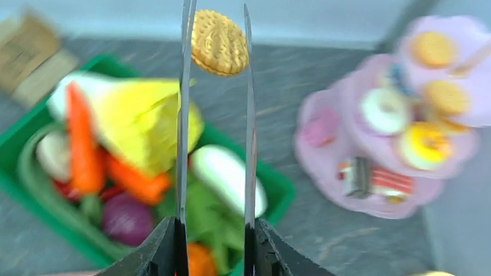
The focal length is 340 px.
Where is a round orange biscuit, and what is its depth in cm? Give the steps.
Position in the image: (432, 48)
Edge pixels: (411, 49), (455, 49)
Size in the image = 455 - 411 = 44 px
Actual size ≈ 5.3 cm
Distance = focal length · actual size / size in the image = 340 · 5.3 / 44 = 41.0 cm
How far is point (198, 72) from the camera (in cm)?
60.3
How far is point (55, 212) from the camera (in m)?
0.428
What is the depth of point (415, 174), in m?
0.442
